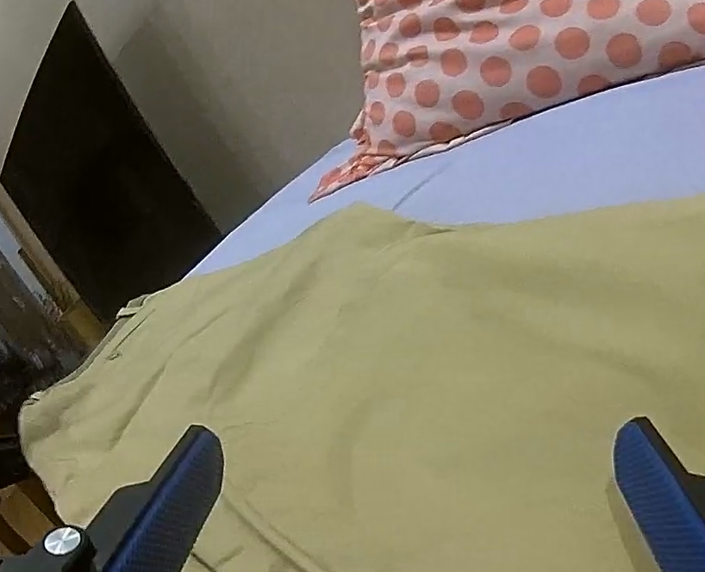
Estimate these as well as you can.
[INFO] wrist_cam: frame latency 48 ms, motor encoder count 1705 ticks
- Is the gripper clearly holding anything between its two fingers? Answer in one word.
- No
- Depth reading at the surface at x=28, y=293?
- It's roughly 282.4 centimetres from the lens.
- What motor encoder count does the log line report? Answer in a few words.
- 1705 ticks
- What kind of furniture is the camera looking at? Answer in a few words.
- A bed
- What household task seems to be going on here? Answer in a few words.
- Probably folding or picking up clothing
